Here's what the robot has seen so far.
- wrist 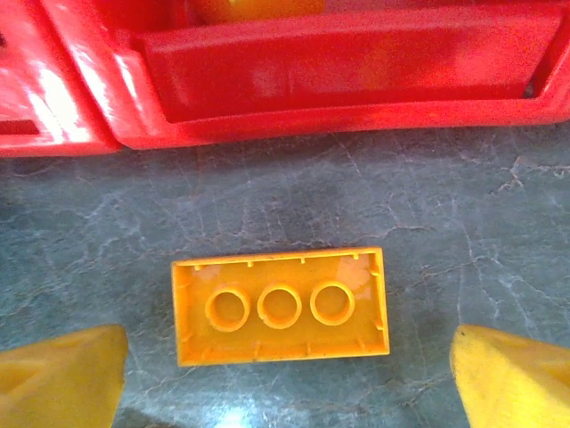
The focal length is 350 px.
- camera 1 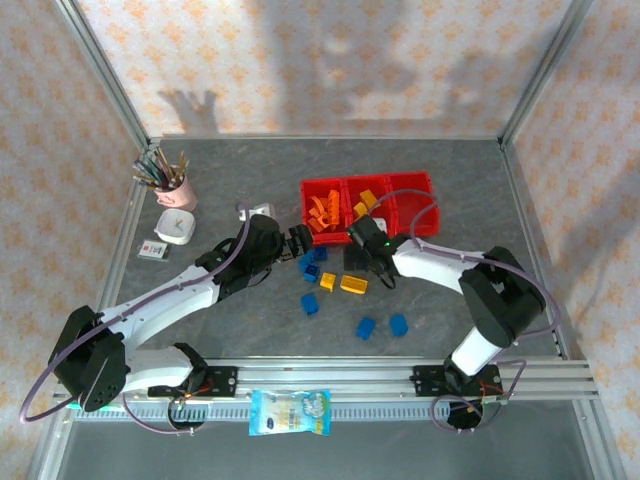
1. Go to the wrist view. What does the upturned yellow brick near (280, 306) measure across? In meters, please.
0.032
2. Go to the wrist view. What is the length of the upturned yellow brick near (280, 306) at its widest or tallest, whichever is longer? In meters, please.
0.065
